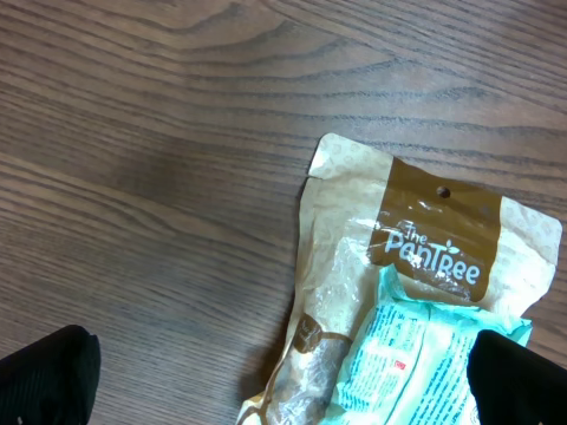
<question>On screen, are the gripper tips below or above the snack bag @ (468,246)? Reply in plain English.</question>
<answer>The gripper tips appear below the snack bag @ (468,246) in the camera image.</answer>
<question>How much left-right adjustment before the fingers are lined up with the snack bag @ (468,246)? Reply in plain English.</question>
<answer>The lateral move that lines the hand up with the snack bag @ (468,246) is 10.6 centimeters to the right.</answer>
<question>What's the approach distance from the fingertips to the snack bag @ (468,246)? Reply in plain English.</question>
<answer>Ignoring sideways offset, the snack bag @ (468,246) is ahead of the fingertips along the gripper's pointing direction by 11.0 centimeters.</answer>
